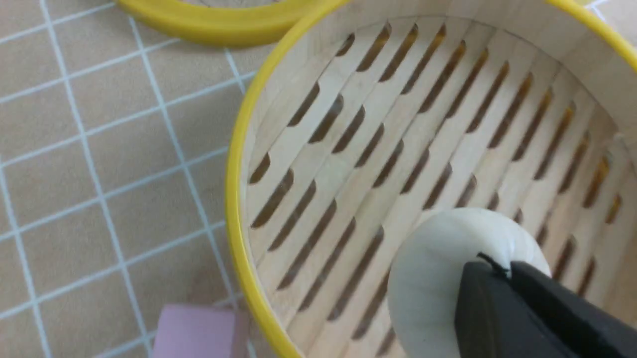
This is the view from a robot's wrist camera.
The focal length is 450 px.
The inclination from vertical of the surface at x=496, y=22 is 10 deg.
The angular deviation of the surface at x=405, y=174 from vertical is 86 deg.
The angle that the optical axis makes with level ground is 73 deg.
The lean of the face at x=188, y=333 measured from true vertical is 87 deg.
